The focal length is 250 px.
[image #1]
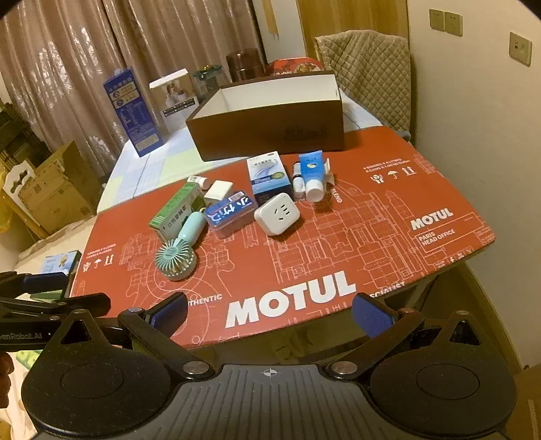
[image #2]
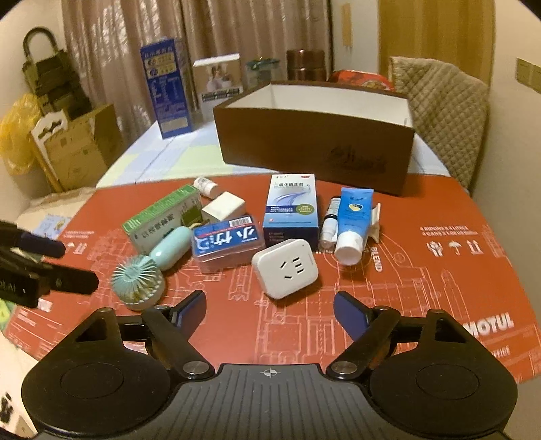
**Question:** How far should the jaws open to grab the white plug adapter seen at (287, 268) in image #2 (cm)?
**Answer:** about 6.1 centimetres

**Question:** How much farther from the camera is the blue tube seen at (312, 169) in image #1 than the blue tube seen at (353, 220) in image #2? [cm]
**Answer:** 14.9 centimetres

